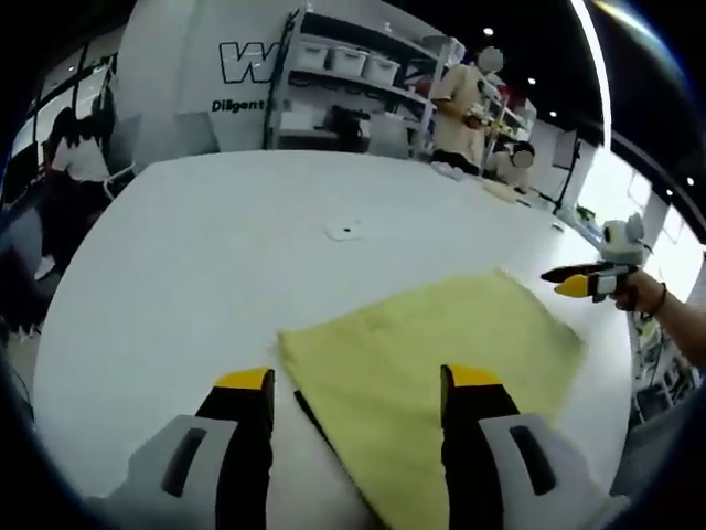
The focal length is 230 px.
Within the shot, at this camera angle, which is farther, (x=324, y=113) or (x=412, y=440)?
(x=324, y=113)

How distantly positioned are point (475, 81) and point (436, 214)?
3.851 ft

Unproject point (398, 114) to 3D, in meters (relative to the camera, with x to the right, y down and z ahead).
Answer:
(0.495, -1.859, 2.432)

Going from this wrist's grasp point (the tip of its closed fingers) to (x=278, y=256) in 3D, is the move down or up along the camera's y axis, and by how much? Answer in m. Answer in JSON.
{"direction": "up", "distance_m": 0.061}

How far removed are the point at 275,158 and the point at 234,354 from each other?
0.64 metres

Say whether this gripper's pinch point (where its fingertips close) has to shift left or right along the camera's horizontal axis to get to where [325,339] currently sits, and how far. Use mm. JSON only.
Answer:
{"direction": "left", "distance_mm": 25}

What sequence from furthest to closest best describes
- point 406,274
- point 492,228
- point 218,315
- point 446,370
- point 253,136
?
point 253,136
point 492,228
point 406,274
point 218,315
point 446,370

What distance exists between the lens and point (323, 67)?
1.43 m

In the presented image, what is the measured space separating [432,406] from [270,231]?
0.938 ft

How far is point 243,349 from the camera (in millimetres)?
166

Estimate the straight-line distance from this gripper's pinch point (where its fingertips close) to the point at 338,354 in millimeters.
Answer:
60

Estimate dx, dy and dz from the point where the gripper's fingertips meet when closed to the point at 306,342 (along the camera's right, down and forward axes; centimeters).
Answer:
(-4.0, 1.3, 5.7)

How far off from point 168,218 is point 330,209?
0.944ft

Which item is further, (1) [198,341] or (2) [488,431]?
(1) [198,341]

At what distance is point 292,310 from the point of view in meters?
0.21

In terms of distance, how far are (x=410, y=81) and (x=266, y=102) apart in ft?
5.75

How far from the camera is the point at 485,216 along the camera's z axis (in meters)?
0.60

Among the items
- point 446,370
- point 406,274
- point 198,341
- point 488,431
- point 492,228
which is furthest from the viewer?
point 492,228

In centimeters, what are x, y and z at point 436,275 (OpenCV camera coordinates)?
(10.5, 1.4, 30.6)

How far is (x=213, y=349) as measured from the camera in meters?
0.16

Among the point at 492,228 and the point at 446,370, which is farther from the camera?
the point at 492,228

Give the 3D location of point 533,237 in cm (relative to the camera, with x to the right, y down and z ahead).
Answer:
(55.9, -8.7, 59.4)

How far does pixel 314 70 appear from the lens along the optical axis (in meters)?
1.29

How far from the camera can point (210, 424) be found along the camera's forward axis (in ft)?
0.17

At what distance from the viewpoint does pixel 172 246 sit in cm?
23.8

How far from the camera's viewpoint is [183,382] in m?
0.12

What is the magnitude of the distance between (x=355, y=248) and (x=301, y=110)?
1.94 metres
